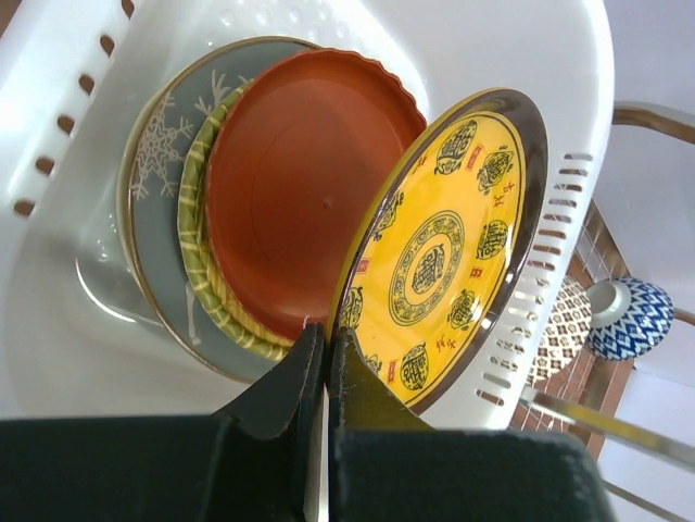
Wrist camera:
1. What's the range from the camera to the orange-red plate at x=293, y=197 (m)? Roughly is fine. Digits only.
0.25
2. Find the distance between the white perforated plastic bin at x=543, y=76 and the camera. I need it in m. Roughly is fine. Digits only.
0.30
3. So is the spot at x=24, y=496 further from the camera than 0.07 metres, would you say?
no
